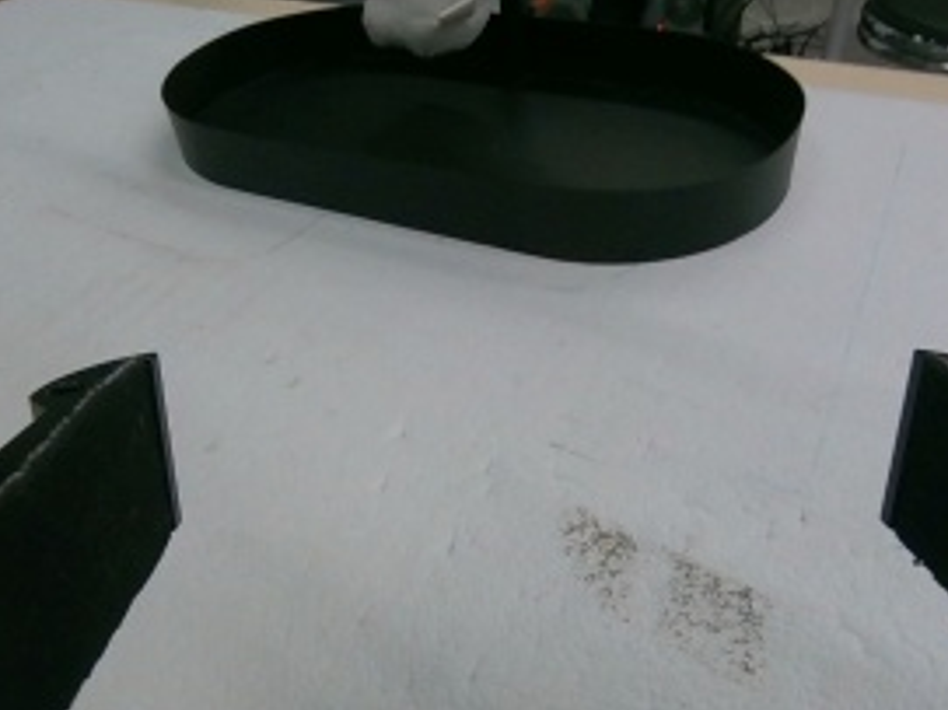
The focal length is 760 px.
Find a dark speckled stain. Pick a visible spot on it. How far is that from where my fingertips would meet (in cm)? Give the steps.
Where the fingertips would meet: pixel (507, 396), depth ≈ 11.2 cm
Dark speckled stain: pixel (659, 578), depth ≈ 17.8 cm
Ahead = object depth - fingertip depth = 17.8 - 11.2 = 6.6 cm
Right of the fingertips ≈ 4.1 cm
Down from the fingertips ≈ 4.7 cm
Total distance = √(ahead² + right² + down²) = √(6.6² + 4.1² + 4.7²) = 9.1 cm
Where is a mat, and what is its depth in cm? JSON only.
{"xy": [407, 459], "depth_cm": 21.3}
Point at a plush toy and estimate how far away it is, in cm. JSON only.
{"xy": [428, 1], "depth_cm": 34.6}
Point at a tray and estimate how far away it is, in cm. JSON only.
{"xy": [494, 197], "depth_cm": 27.4}
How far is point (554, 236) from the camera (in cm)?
27.2
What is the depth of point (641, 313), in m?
0.25
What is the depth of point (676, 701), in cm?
15.7
